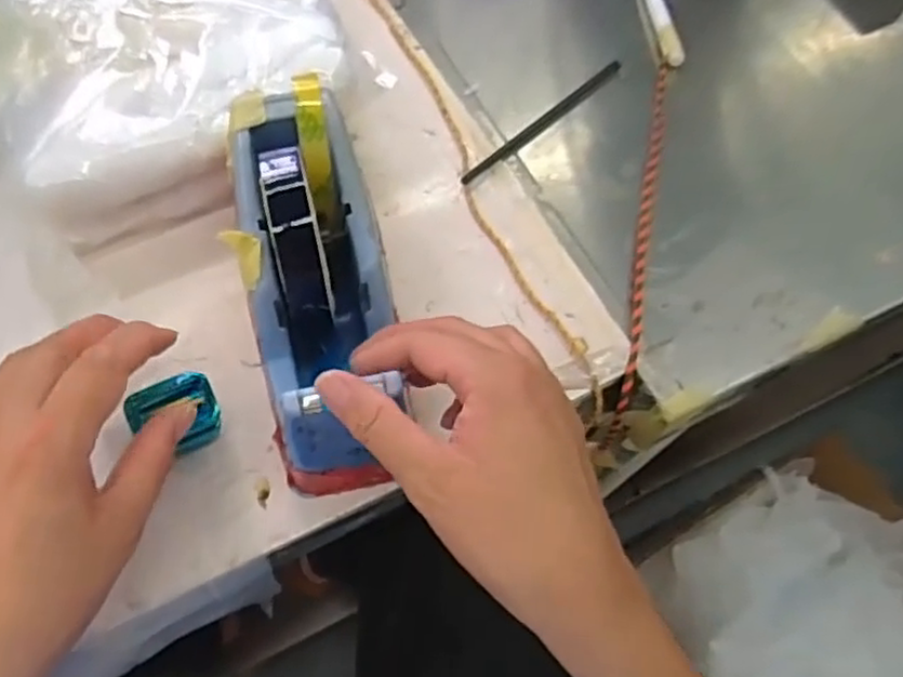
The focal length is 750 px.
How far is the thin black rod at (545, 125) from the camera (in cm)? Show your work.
Edge pixels: (462, 184), (620, 65)
Actual size: about 13.1 cm
Size in the image = sqrt((620 - 462)^2 + (184 - 65)^2) = 198 px
Distance from the camera = focal length * actual size / size in the image = 750 * 13.1 / 198 = 49.6 cm
